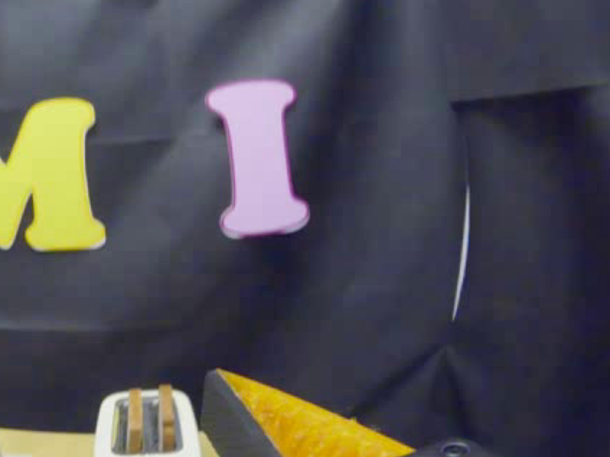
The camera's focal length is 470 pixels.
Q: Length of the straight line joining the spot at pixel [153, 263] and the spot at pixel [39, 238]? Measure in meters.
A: 0.21 meters.
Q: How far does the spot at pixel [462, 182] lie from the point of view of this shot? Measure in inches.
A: 37 inches.
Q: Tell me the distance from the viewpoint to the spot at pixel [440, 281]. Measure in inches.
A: 37 inches.
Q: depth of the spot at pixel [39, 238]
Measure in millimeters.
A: 725 millimeters.
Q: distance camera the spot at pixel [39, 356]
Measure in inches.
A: 29 inches.
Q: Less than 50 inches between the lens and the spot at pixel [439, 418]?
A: Yes.
